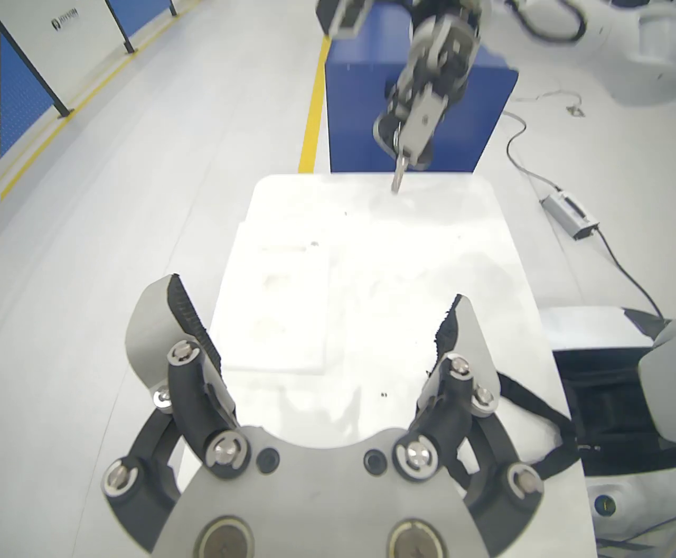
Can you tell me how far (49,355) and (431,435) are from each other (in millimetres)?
1721

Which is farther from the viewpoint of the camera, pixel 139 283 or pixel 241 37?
pixel 241 37

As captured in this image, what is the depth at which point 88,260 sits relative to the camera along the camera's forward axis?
1.35 metres

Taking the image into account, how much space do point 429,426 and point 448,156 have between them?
0.77m

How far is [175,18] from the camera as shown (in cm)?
349.1

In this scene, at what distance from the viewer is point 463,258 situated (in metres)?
0.52

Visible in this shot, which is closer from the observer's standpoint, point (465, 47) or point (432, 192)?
point (465, 47)

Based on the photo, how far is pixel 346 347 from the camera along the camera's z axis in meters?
0.45

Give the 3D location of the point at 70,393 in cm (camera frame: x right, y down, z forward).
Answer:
(-110.5, 48.3, 101.7)

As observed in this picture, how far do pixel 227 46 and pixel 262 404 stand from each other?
12.362 ft

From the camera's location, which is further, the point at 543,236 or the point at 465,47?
the point at 543,236

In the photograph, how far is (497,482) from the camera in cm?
6.3

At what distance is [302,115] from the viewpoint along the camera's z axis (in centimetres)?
186.8

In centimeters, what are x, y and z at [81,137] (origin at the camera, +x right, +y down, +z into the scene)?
(-210.6, -126.0, 201.0)

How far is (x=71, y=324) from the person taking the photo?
1174mm

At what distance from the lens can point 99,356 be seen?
1.09 metres

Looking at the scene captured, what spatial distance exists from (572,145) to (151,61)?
4.17m

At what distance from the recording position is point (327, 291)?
49.9cm

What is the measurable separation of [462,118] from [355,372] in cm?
62.2

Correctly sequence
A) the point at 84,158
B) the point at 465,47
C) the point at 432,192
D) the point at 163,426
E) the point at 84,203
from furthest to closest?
the point at 84,158, the point at 84,203, the point at 432,192, the point at 465,47, the point at 163,426

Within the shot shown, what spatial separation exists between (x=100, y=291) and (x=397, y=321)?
151.3 centimetres

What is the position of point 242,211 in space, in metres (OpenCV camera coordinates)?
(-0.472, -0.415, 1.450)

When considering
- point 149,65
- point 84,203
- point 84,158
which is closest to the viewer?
point 84,203
